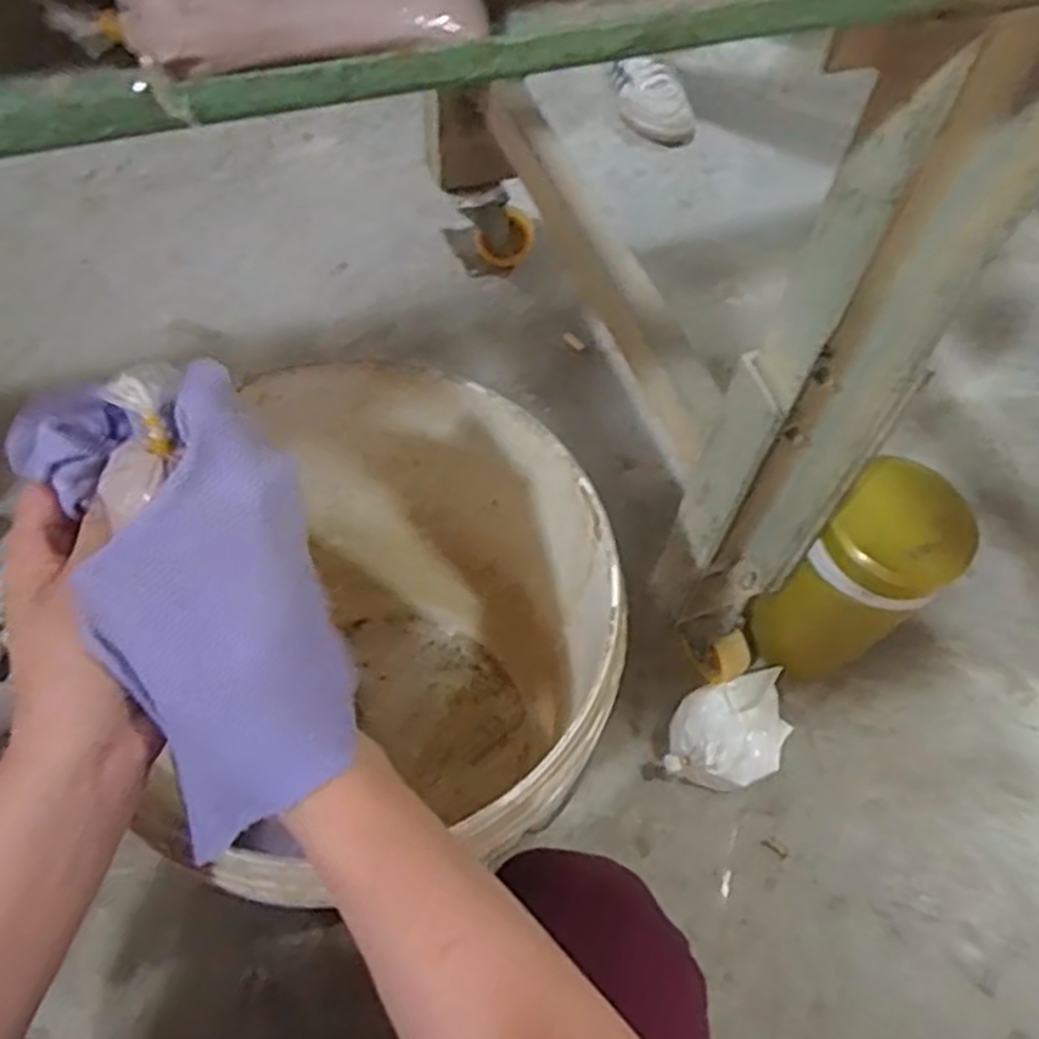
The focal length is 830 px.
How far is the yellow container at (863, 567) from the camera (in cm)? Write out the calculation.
Endpoints: (947, 479), (785, 673)
True size ≈ 23.0 cm
Size in the image = √((947 - 785)² + (673 - 479)²) = 253 px
Distance from the camera = focal length · true size / size in the image = 830 · 23.0 / 253 = 75.5 cm
